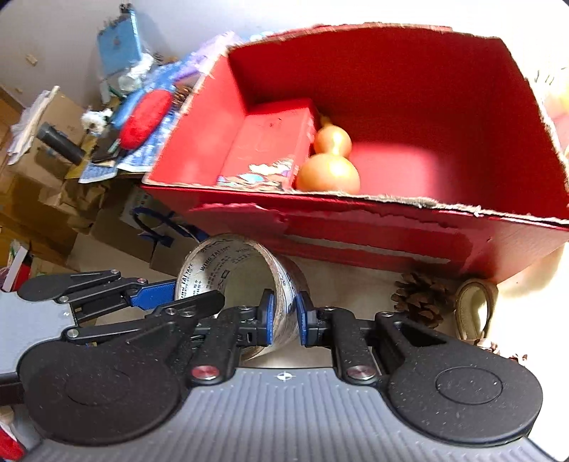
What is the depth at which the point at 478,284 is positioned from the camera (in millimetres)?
163

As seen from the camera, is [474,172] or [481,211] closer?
[481,211]

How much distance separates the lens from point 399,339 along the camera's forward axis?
0.226 feet

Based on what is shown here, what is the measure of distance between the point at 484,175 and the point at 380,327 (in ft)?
0.792

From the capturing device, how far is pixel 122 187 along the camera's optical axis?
106.2 centimetres

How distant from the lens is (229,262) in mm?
185

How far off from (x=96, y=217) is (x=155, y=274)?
0.463 metres

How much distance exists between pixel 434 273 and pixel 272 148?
7.75 inches

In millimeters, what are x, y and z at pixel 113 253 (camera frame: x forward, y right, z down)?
(1541, -1173, 157)

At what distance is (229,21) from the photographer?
566 mm

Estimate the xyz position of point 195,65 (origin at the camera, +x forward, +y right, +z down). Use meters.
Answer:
(0.436, -0.180, -0.330)

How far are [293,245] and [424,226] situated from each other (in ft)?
0.363

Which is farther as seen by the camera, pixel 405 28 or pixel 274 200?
pixel 405 28

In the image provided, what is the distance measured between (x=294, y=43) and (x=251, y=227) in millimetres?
195

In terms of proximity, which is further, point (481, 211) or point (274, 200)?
point (274, 200)

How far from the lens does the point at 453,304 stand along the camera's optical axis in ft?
0.557

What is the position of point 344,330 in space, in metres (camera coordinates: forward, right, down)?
(0.081, 0.019, 0.033)

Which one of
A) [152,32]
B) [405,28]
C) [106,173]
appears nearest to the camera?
[405,28]

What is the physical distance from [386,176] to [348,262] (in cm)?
10.1

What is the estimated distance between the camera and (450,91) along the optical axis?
21.4cm

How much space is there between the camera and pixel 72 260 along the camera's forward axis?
1.768 metres

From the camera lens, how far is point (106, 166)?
0.543 m

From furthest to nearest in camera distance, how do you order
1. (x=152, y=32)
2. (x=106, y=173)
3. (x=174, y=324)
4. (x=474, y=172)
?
(x=152, y=32) > (x=106, y=173) > (x=474, y=172) > (x=174, y=324)
